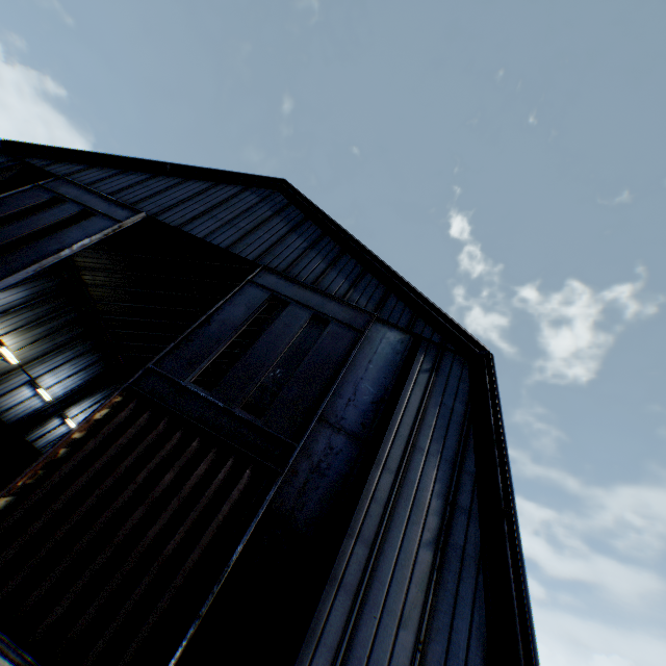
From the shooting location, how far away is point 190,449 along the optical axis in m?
7.66

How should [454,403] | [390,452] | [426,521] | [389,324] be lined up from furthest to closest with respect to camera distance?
1. [389,324]
2. [454,403]
3. [390,452]
4. [426,521]

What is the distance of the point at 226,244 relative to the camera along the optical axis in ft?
43.7

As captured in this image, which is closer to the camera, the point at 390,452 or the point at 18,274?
the point at 390,452

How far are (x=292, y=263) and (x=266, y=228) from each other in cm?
263

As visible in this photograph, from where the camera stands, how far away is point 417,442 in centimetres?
883

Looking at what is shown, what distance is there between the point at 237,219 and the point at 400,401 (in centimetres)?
1056

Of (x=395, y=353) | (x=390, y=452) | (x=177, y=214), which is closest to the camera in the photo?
(x=390, y=452)

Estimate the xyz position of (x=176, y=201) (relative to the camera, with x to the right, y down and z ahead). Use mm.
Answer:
(-6974, -5862, 14828)

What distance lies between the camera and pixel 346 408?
916 centimetres

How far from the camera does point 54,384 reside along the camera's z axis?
24406 millimetres

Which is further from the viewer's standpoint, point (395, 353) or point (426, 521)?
point (395, 353)

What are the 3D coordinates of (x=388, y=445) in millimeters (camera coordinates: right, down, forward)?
(1445, 2930, 8641)

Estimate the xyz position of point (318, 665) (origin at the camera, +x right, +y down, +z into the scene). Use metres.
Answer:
(-0.24, 5.74, 5.75)

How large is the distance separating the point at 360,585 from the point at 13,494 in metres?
7.11

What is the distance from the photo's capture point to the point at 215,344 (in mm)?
9727

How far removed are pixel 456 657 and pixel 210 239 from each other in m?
14.0

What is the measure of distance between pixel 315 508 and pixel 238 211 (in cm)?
1271

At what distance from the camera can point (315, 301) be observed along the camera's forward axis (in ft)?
38.1

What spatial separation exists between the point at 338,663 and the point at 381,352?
7.26 m

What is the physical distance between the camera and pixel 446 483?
823 cm

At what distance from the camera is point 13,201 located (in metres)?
12.8

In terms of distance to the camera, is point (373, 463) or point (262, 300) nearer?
point (373, 463)
